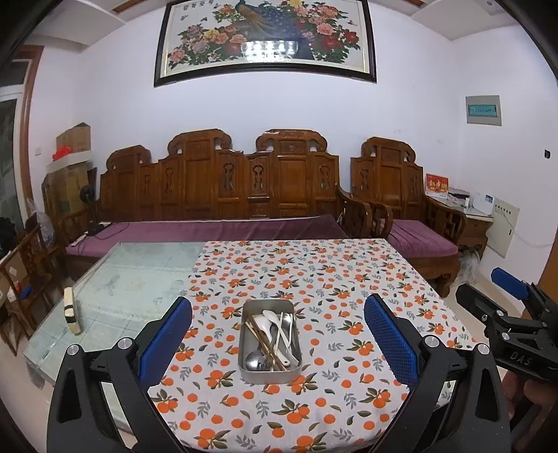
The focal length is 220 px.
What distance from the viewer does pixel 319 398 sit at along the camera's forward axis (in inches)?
12.51

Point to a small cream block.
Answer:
(72, 310)

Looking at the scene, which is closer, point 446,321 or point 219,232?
point 446,321

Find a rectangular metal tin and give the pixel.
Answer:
(244, 369)

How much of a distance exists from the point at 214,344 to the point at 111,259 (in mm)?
713

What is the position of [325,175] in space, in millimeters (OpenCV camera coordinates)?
(343, -453, 1513)

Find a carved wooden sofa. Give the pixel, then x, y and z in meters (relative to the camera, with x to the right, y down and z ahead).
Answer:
(223, 188), at (-0.403, -0.356, 1.510)

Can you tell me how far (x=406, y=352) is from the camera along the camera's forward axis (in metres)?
0.064

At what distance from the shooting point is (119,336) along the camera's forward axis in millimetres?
411

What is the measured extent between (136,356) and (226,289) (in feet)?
1.948

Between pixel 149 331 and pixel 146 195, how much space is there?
179.0 centimetres

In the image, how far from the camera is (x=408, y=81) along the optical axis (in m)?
1.244

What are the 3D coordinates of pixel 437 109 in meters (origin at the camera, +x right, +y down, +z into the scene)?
(1.487, -1.194, 1.316)

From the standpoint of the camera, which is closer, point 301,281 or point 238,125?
point 301,281

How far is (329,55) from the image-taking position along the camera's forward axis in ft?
3.892

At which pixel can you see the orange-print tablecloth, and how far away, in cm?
(314, 275), 70.1 cm

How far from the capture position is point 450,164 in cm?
146.6

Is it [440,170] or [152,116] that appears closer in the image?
[152,116]

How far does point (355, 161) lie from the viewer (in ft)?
4.921

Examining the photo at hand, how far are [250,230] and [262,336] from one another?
929 mm

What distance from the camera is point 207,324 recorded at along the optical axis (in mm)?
496
